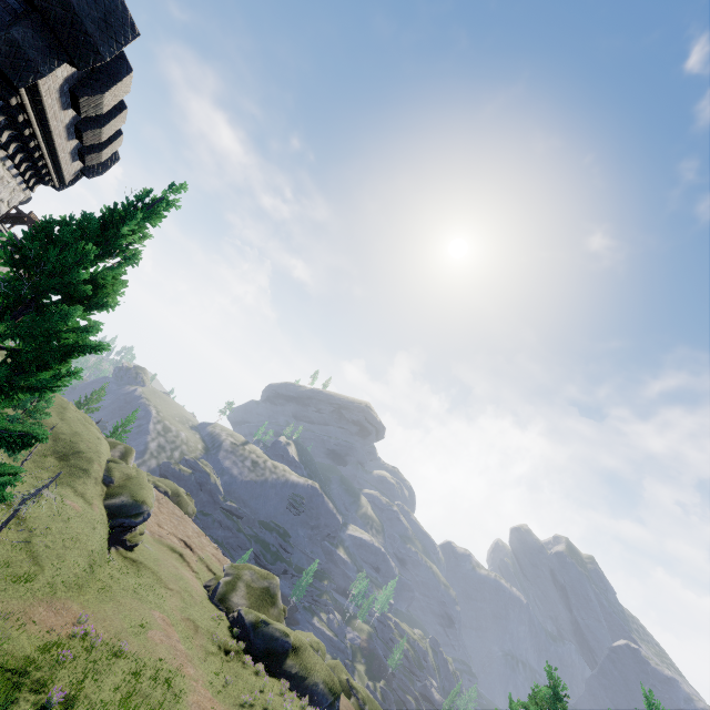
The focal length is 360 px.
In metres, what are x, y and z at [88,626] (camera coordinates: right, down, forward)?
(-15.00, 15.25, 19.95)

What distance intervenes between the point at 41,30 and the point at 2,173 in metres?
6.67

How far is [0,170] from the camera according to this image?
1166 cm

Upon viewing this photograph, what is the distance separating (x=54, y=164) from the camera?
13469 millimetres

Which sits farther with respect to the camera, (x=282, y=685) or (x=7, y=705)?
(x=282, y=685)

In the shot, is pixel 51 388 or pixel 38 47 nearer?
pixel 51 388

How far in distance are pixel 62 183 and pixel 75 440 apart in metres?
35.3

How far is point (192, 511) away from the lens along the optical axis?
67.5m

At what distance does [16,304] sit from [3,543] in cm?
2301

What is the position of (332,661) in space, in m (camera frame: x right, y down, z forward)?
(-3.29, 44.34, 51.31)

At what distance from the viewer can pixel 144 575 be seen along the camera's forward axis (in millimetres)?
33312

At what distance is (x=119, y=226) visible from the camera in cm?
725

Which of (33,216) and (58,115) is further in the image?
(33,216)

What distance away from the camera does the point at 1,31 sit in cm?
732

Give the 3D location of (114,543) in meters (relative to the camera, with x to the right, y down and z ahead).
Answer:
(-23.85, 18.67, 35.25)

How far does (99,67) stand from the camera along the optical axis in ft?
32.8

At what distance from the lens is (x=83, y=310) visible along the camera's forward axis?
7184mm

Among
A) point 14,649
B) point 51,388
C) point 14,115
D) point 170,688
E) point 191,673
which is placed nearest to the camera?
point 51,388

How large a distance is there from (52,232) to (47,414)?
926 inches

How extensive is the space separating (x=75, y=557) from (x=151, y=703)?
11.2 m

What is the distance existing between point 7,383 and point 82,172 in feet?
46.6

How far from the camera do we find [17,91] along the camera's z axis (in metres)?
8.35

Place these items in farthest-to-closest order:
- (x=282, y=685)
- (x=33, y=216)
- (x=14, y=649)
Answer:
(x=33, y=216)
(x=282, y=685)
(x=14, y=649)
